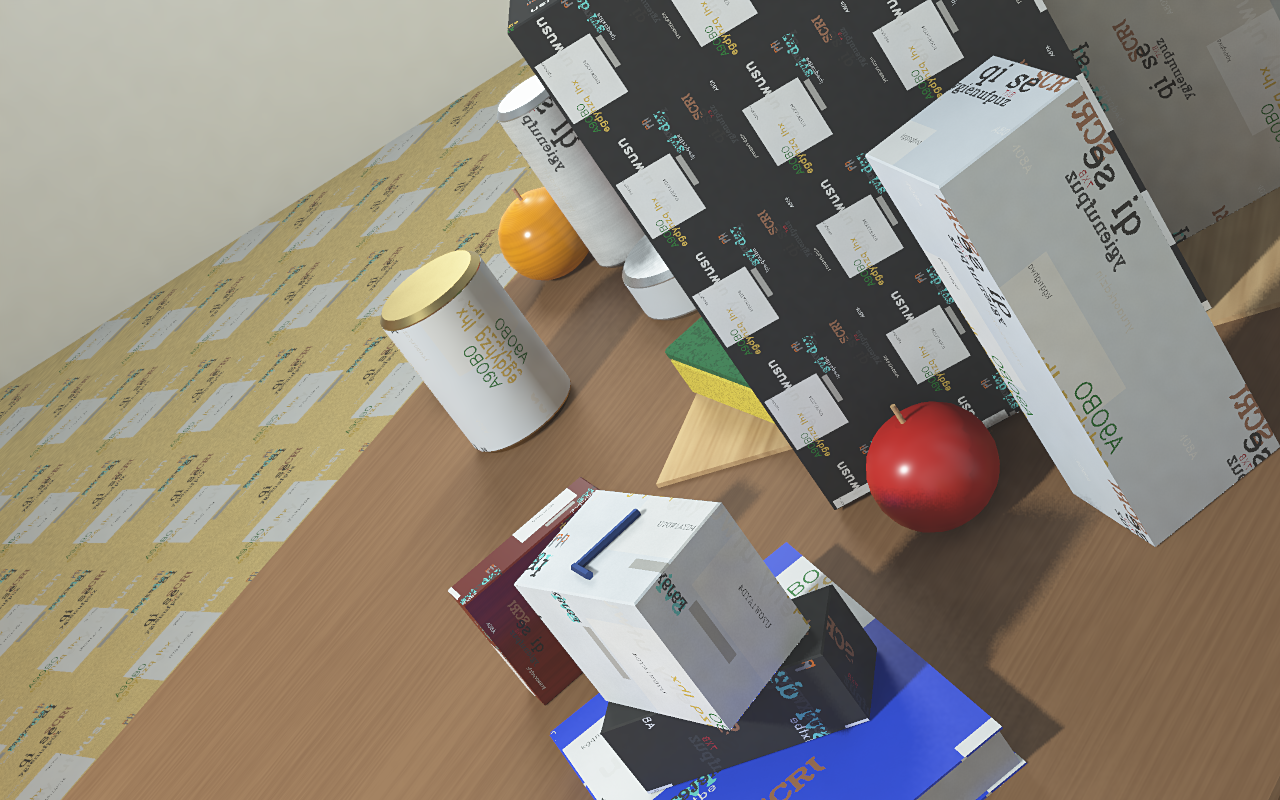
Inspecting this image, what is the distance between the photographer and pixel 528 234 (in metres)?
1.44

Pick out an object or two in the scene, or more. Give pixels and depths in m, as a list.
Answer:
- box (666,607): 0.812 m

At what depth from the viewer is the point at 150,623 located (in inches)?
128.84

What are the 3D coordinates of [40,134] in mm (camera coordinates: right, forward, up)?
(-1298, 4547, 575)

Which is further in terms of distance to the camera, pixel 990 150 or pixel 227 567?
pixel 227 567

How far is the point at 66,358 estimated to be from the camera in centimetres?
470.5

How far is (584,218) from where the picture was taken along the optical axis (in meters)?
1.41

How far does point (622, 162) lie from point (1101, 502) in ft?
0.85

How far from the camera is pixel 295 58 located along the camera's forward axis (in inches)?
177.36

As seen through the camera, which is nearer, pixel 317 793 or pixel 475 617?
pixel 475 617

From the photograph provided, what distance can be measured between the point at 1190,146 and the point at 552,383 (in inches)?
17.28

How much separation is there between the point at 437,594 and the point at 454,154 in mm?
3137

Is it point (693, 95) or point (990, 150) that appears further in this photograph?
point (693, 95)

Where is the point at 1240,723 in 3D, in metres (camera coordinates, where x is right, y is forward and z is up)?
(0.220, 0.770, -0.119)

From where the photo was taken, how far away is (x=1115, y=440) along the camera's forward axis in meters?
0.85

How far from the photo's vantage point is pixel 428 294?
1267 millimetres

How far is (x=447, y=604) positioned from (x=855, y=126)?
40.4 cm

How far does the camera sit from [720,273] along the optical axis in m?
0.97
